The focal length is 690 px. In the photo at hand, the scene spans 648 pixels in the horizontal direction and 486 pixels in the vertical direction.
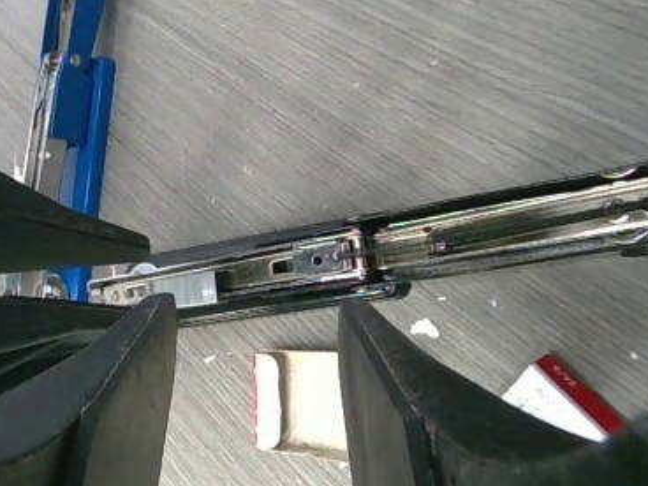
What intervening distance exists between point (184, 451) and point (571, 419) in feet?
0.58

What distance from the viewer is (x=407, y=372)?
0.10 meters

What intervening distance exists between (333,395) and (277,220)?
75mm

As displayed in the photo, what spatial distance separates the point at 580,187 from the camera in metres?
0.21

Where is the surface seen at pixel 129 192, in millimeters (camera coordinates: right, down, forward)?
(-99, -26, 345)

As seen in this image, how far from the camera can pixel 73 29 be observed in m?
0.34

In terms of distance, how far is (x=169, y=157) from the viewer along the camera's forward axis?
0.33 m

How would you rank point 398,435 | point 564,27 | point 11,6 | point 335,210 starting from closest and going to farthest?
1. point 398,435
2. point 564,27
3. point 335,210
4. point 11,6

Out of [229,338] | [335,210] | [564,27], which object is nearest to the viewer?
[564,27]

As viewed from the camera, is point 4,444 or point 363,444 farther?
point 363,444

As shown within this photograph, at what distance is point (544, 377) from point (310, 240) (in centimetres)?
8.9

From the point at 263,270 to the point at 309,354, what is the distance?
0.04m

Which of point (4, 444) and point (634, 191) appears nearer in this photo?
point (4, 444)

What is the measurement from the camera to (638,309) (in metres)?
0.21

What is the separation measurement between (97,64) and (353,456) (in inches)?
11.42

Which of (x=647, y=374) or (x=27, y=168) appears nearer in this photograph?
(x=647, y=374)

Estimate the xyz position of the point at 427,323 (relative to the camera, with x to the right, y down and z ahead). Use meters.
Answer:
(0.036, 0.028, 0.250)

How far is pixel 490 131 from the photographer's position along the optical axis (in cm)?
24.0

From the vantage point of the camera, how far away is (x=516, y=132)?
0.24 metres

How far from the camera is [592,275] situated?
22.0cm

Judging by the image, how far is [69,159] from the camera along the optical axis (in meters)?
0.35

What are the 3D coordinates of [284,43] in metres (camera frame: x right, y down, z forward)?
(-0.017, -0.085, 0.293)

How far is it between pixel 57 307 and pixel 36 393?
0.13 metres
